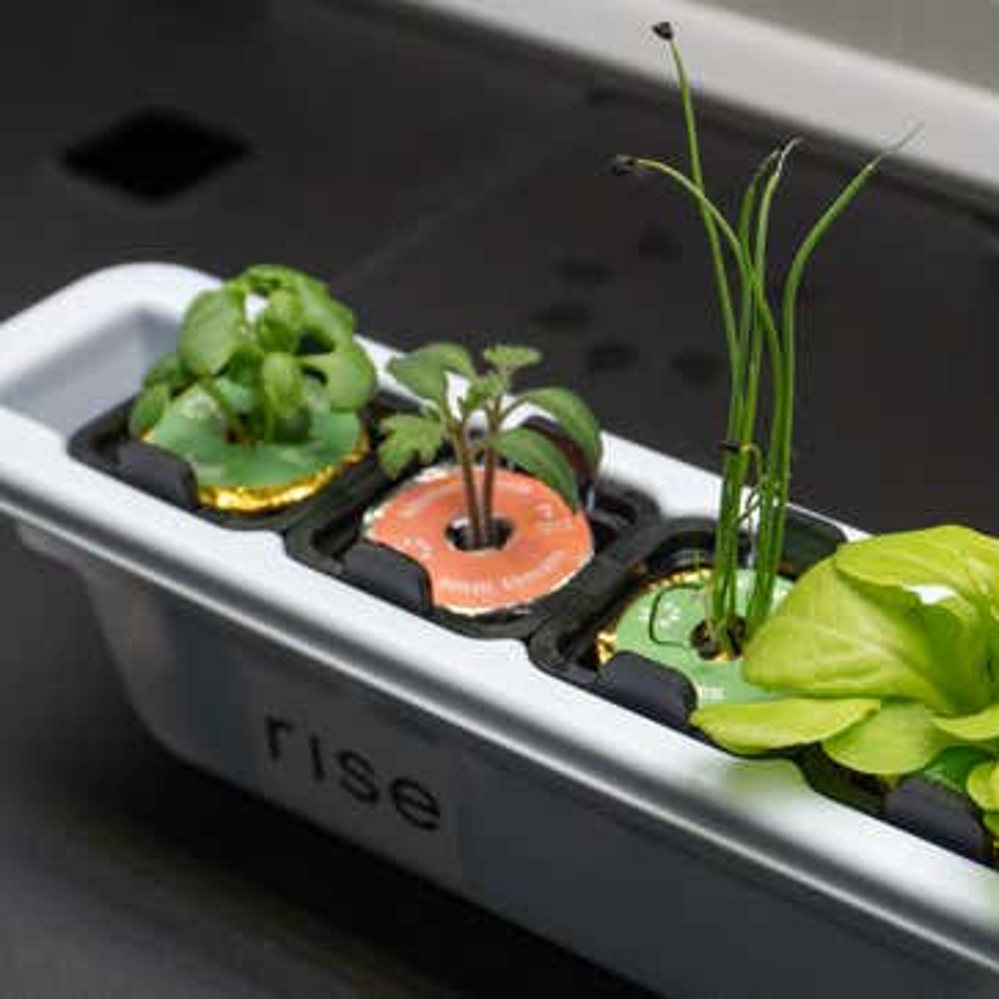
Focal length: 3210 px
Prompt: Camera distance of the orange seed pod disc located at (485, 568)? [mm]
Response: 537 mm

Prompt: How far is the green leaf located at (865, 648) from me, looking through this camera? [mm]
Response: 489 mm

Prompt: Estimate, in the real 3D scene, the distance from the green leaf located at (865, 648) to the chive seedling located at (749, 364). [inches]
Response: 3.3 in

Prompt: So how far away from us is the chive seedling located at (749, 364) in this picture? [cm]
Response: 55.9 cm

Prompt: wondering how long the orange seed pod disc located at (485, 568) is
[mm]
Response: 39 mm

